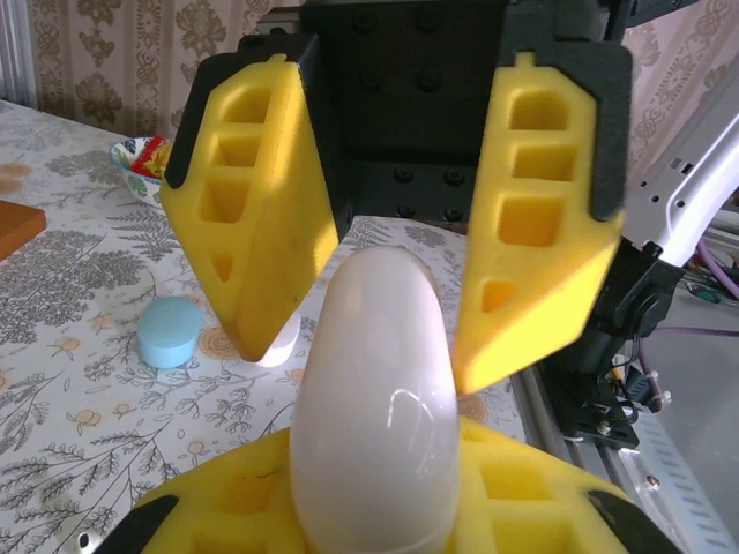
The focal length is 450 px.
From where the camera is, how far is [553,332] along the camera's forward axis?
0.085m

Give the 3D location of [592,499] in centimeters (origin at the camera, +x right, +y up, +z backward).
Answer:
(3.0, -3.0, -6.0)

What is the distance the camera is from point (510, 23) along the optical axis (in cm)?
9.8

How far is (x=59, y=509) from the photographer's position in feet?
0.750

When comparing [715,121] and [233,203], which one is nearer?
[233,203]

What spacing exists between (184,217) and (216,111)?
2.7cm

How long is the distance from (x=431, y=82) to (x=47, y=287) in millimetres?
363

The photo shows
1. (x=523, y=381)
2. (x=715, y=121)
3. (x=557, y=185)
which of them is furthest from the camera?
(x=523, y=381)

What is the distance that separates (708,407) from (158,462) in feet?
1.750

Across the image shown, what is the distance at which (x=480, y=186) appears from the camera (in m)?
0.083

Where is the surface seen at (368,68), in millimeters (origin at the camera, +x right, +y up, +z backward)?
(-1, 56, -120)

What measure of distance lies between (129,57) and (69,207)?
0.304 meters

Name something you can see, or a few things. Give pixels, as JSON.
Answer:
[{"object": "case", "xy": [370, 392]}]

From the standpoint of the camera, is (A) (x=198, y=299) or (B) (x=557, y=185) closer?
(B) (x=557, y=185)

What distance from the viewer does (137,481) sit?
25.0cm

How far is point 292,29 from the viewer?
4.71 inches

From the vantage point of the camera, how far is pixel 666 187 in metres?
0.349

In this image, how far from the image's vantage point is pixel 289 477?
0.067m
